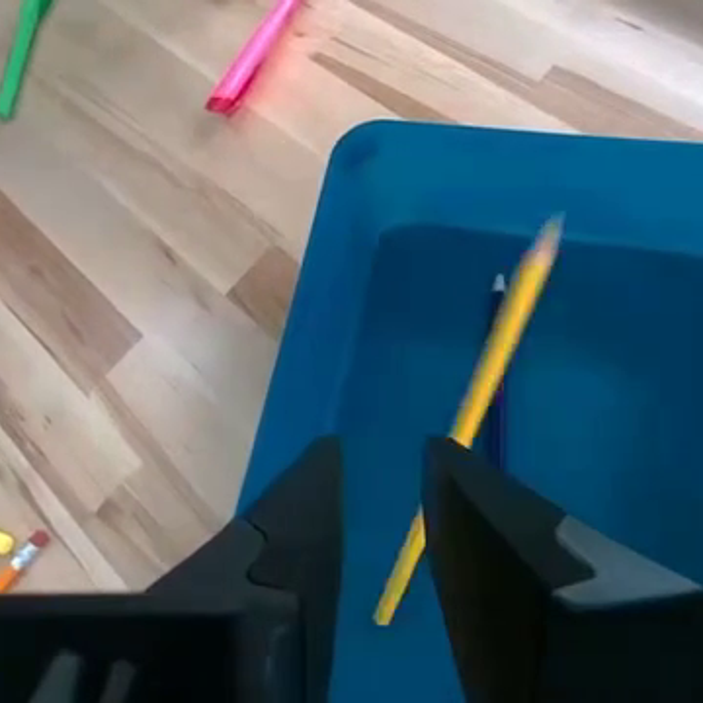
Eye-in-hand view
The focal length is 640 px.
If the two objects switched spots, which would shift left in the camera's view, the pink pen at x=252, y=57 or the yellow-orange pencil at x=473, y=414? The yellow-orange pencil.
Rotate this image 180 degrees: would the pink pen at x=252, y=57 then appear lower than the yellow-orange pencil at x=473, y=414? Yes.
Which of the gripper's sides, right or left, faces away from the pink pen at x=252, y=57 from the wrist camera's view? Right.
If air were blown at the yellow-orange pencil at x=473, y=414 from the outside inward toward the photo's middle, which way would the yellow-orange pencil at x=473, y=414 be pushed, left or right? Left.
